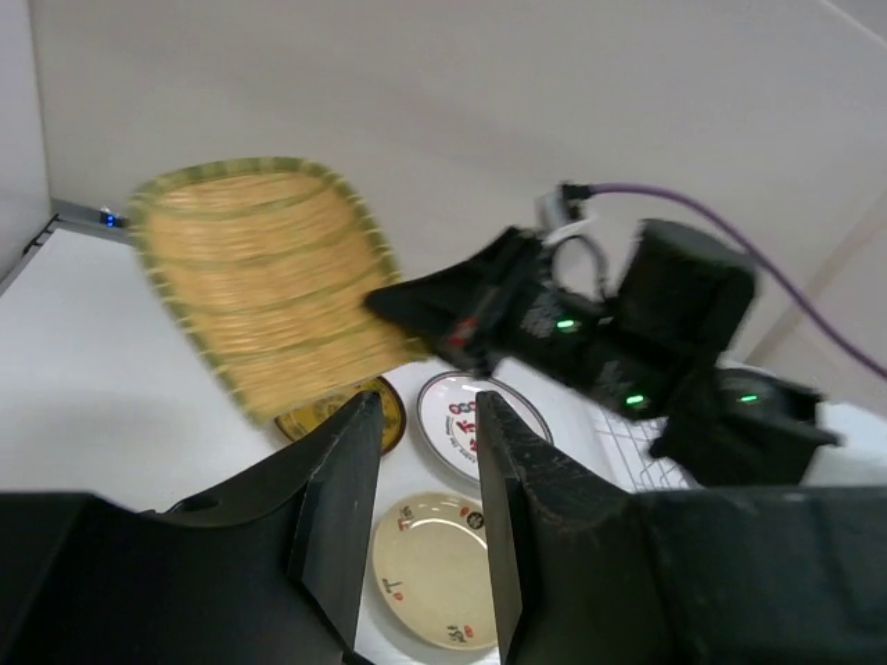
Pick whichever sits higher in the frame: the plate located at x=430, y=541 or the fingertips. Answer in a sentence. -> The fingertips are higher in the frame.
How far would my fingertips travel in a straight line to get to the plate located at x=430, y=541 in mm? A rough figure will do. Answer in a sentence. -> The straight-line distance between the gripper tips and the plate located at x=430, y=541 is 391 mm.
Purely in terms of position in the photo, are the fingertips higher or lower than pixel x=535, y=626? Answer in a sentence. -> In the photo, the fingertips appear higher than pixel x=535, y=626.
